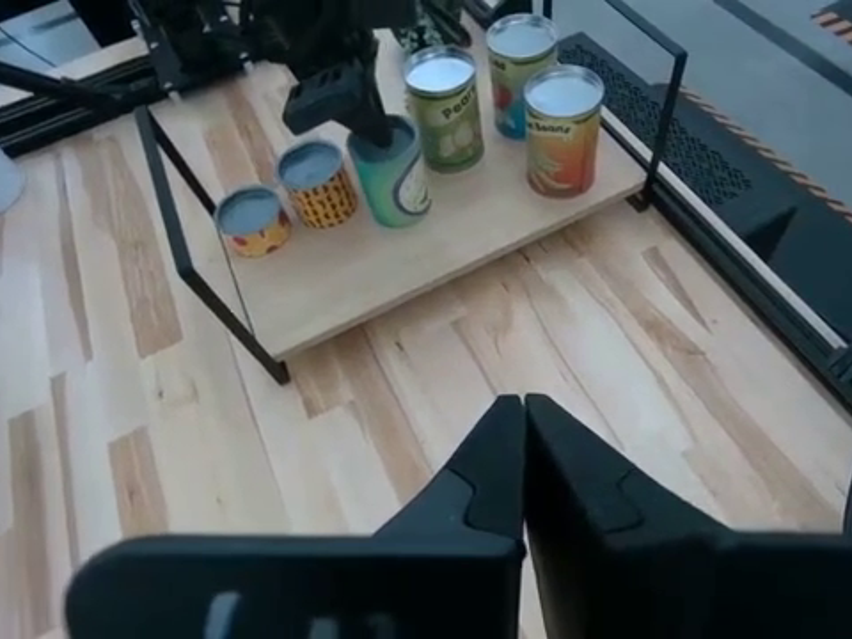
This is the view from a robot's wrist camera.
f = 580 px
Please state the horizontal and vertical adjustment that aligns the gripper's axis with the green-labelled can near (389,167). 7.8 centimeters left, 0.6 centimeters up
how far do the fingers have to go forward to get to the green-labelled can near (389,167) 42.8 centimeters
